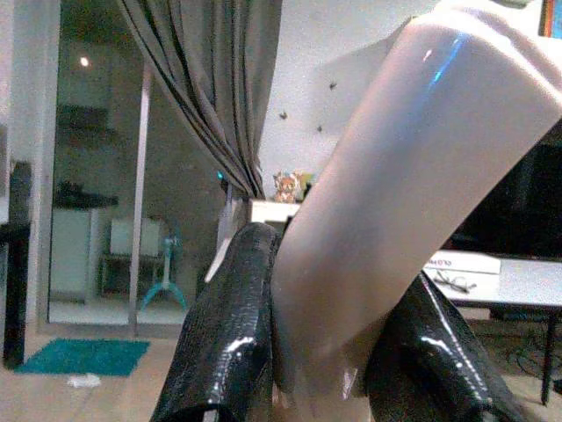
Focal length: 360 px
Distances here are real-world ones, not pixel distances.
pixel <281, 323> / pixel <342, 339> distance: 11 millimetres
pixel <329, 337> distance from viewpoint: 64 millimetres
pixel <424, 291> camera distance: 64 millimetres
pixel <424, 291> / pixel <329, 337> distance: 19 millimetres
measured depth of pixel <318, 257>: 61 millimetres
distance camera to pixel <281, 323>: 65 millimetres
